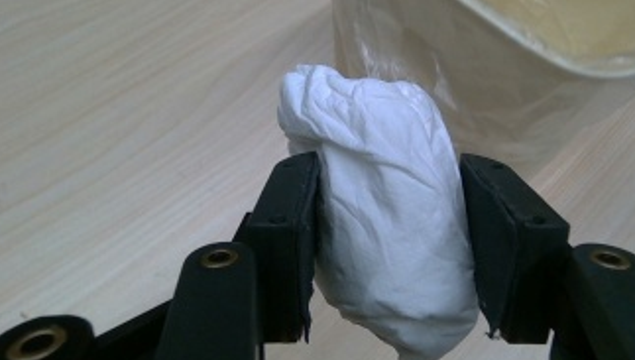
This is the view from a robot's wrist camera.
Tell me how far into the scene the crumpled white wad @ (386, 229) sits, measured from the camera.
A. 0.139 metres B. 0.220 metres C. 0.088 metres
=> C.
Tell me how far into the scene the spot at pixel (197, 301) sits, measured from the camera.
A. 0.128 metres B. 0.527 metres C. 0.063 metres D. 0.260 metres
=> C.
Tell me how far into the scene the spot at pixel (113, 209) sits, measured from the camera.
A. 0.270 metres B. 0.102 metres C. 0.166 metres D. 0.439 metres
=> A.
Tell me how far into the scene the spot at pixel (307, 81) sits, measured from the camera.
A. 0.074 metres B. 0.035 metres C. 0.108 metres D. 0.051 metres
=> C.
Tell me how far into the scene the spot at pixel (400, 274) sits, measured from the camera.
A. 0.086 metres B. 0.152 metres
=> A.
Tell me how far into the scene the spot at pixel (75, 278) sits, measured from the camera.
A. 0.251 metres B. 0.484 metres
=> A.
